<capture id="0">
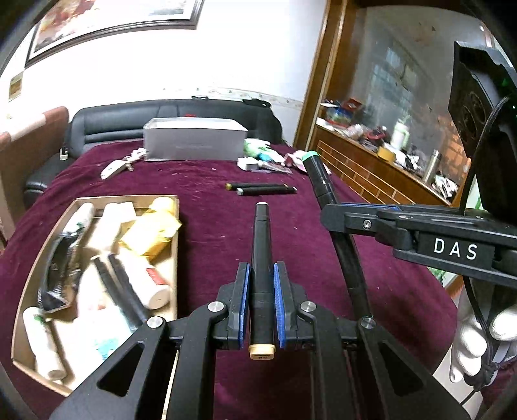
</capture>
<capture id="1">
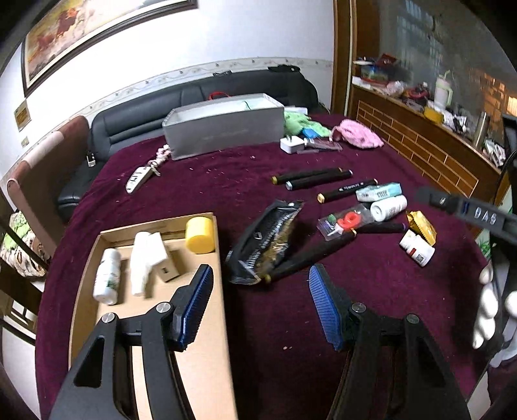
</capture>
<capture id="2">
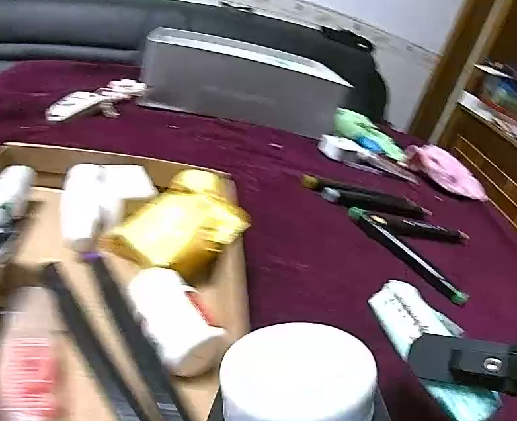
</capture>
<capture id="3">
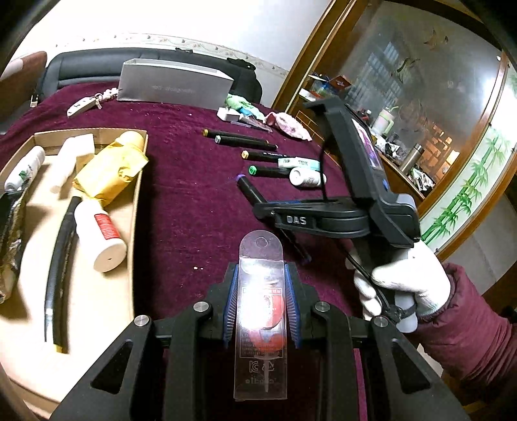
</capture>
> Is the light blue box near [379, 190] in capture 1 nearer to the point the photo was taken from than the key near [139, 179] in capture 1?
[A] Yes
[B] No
A
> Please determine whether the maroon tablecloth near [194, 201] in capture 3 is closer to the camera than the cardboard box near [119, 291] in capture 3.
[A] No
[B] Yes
A
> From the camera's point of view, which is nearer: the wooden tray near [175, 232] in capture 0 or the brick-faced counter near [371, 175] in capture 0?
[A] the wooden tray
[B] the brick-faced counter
A
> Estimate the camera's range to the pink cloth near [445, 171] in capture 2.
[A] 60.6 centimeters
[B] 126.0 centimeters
A
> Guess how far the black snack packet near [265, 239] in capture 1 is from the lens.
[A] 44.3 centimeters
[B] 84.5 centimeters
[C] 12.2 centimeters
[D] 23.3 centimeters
D
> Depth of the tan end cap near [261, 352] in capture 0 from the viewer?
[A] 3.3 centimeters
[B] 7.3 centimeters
B
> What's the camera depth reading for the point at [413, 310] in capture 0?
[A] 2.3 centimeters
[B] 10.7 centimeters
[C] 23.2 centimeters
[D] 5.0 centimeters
C
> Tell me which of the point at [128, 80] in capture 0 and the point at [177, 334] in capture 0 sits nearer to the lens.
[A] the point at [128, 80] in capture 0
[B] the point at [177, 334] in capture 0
B
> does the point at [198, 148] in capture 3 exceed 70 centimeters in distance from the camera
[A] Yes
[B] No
B
